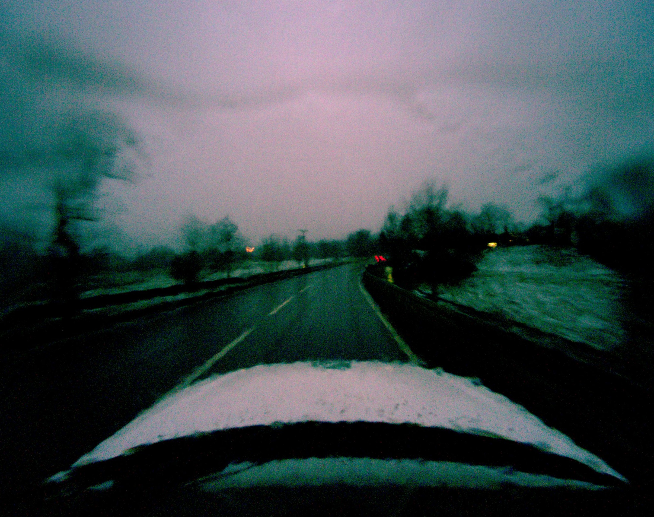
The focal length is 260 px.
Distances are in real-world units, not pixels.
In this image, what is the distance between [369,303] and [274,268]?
27.2 meters

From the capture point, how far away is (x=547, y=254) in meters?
43.9

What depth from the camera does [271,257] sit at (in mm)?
36593

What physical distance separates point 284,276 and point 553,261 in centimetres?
4288

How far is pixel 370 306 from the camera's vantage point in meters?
9.36

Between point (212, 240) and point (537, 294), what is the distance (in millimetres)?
30302

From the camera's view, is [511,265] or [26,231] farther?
[511,265]

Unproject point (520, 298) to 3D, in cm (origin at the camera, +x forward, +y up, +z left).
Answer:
(2347, -354, -1733)

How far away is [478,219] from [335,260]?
4249 centimetres

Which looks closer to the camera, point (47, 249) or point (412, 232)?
point (412, 232)

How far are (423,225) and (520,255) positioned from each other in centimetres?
3880

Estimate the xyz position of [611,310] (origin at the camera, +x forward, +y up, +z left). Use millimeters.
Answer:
(5010, -981, -5430)

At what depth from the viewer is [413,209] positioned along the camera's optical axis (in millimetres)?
18244

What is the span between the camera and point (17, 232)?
60.8 feet

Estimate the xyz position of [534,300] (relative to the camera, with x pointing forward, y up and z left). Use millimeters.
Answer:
(22531, -3542, -17785)

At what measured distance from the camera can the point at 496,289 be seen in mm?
28755

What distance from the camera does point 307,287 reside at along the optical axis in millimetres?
16018

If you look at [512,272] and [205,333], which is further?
[512,272]

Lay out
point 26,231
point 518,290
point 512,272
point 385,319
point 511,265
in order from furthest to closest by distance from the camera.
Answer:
1. point 511,265
2. point 512,272
3. point 518,290
4. point 26,231
5. point 385,319

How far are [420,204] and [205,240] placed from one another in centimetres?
1663

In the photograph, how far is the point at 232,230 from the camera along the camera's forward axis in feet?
181

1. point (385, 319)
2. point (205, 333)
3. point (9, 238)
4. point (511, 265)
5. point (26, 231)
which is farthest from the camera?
point (511, 265)

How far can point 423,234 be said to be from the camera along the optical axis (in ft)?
60.5
